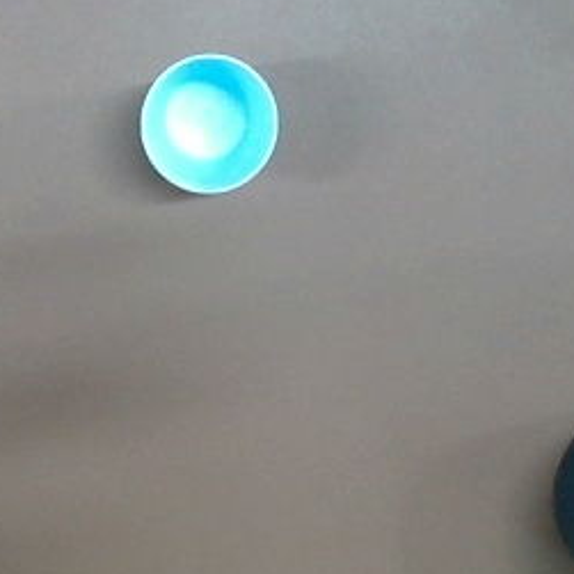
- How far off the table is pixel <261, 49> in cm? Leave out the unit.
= 0.0
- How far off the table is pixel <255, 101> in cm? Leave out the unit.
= 5.2
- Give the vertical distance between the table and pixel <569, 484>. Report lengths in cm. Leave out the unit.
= 1.8
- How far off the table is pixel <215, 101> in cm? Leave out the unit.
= 3.7
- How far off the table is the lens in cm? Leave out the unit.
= 58.4
